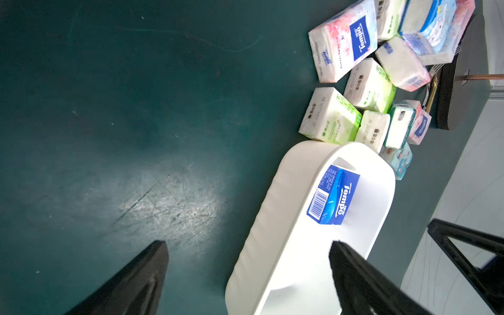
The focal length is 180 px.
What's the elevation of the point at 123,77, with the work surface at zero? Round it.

0 centimetres

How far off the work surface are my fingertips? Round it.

9 centimetres

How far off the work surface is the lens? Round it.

15 centimetres

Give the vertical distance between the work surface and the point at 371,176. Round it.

4 centimetres

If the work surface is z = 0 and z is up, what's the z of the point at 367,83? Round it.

2 centimetres

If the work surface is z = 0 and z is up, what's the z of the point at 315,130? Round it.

2 centimetres

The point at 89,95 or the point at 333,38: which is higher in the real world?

The point at 333,38

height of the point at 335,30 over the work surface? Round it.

2 centimetres

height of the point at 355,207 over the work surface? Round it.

3 centimetres

